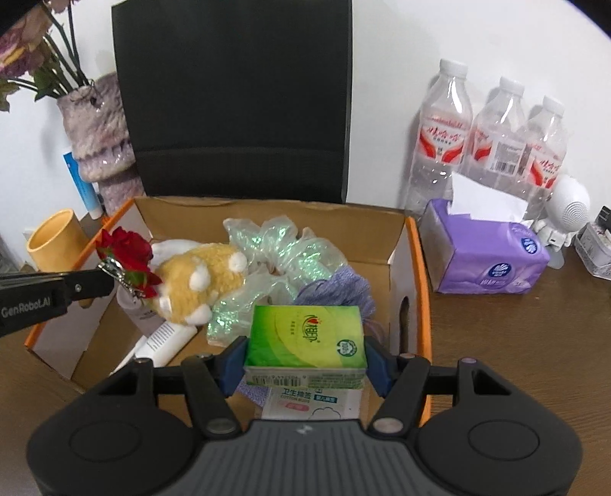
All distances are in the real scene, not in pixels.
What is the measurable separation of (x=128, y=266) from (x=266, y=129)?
0.171 meters

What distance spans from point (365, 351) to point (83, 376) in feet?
0.929

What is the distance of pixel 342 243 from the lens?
29.9 cm

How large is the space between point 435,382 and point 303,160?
9.00 inches

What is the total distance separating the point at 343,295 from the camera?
0.228 metres

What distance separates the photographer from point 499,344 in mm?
237

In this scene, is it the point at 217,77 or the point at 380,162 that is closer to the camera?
the point at 217,77

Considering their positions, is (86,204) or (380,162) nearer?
(380,162)

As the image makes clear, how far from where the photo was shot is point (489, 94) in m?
0.243

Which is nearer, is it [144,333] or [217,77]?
[217,77]

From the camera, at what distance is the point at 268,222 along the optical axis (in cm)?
27.4

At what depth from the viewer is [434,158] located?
282mm

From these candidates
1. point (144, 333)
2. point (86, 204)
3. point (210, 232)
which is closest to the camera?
point (144, 333)

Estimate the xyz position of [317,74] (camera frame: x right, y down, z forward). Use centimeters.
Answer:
(1.0, -16.5, 19.1)

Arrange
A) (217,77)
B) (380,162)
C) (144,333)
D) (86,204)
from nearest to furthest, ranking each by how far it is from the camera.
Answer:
(217,77) → (144,333) → (380,162) → (86,204)

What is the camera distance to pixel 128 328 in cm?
25.9

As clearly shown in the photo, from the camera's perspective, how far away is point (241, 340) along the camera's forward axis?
131mm

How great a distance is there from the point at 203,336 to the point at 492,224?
31.6cm

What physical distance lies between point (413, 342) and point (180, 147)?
0.961 ft

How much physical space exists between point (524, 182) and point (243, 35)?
35.1cm

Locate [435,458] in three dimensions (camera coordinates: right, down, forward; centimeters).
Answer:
(2.5, 3.6, 4.3)

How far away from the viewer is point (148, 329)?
23.5 centimetres

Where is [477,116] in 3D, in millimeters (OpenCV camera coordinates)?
(211, -195, 261)
